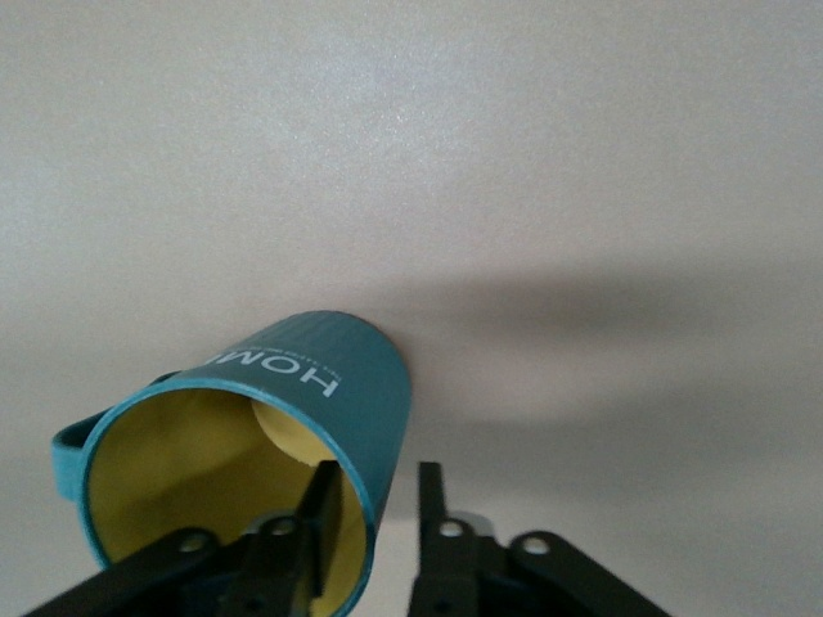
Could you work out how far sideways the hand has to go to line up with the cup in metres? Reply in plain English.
The arm's lateral step to align the jaws with the cup is 0.067 metres left.

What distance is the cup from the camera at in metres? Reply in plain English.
The range from the camera to the cup is 0.197 metres.

